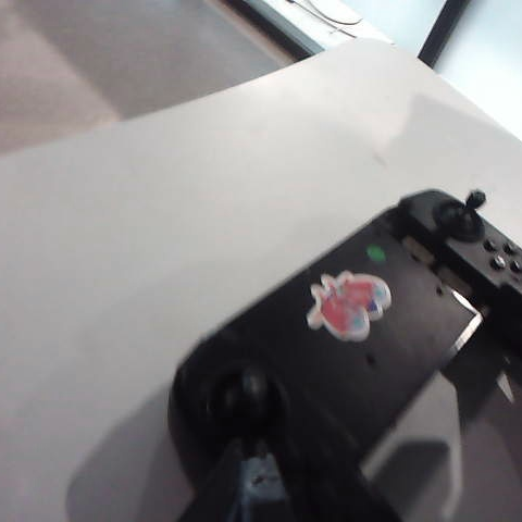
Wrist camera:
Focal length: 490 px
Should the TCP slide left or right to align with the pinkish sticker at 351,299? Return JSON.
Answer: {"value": "right"}
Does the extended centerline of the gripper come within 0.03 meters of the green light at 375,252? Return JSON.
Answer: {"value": false}
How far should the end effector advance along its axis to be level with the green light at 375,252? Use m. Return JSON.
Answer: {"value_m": 0.171}
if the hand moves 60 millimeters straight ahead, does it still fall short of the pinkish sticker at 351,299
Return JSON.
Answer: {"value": true}
